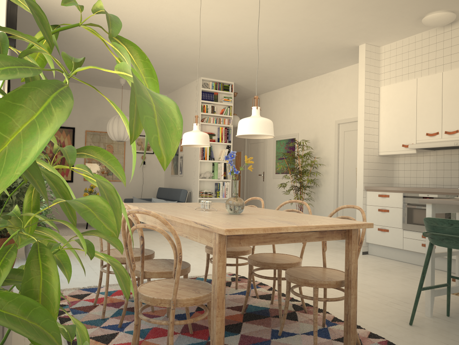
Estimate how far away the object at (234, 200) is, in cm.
246.2
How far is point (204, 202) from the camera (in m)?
2.643
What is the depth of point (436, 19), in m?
4.492
